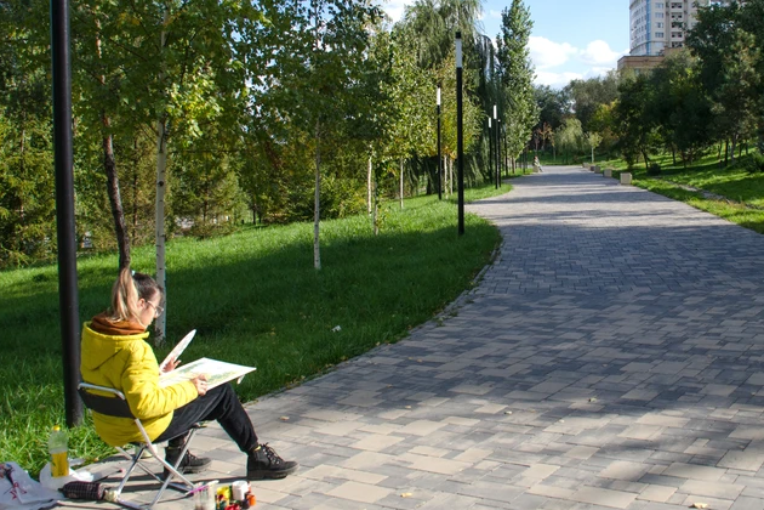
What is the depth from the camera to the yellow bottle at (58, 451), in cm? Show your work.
Opposite edges: (57, 425), (59, 477)
Actual size parallel to the image plane ≈ 25.7 cm
Size in the image = √((59 − 57)² + (477 − 425)²) = 52 px
Focal length ≈ 810 px
Distance = focal length × actual size / size in the image = 810 × 25.7 / 52 = 400.3 cm
